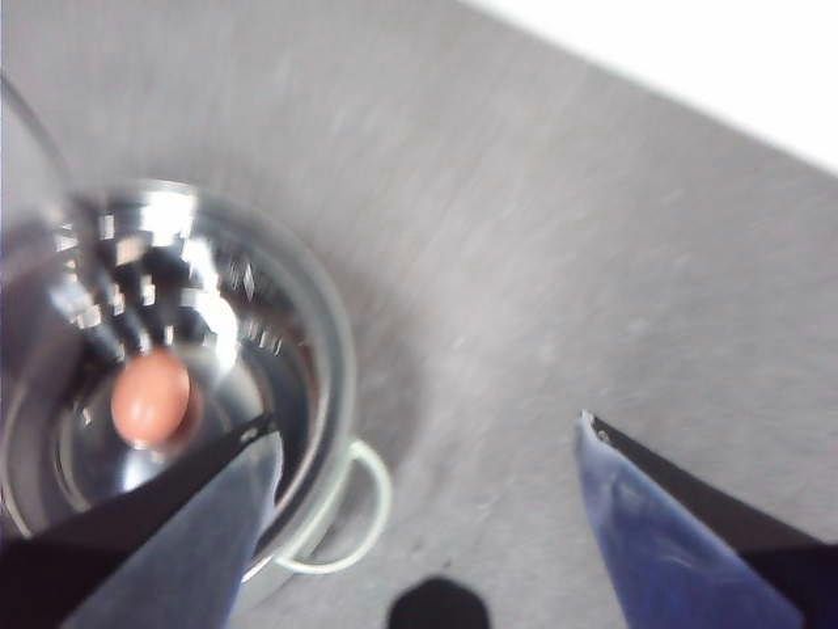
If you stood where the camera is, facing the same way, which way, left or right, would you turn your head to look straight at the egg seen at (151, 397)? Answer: left
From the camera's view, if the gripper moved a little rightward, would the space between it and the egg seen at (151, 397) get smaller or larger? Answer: larger
